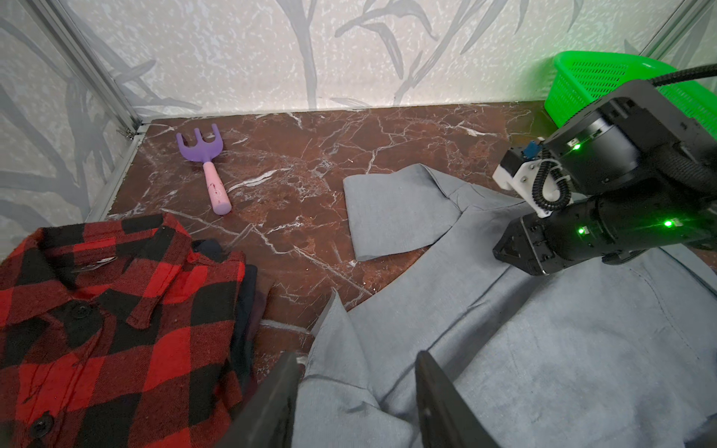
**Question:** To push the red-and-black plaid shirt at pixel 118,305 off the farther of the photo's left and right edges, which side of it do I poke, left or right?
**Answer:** left

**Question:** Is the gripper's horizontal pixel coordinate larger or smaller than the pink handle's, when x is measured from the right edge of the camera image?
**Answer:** smaller

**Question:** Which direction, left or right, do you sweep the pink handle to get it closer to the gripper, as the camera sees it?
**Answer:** right

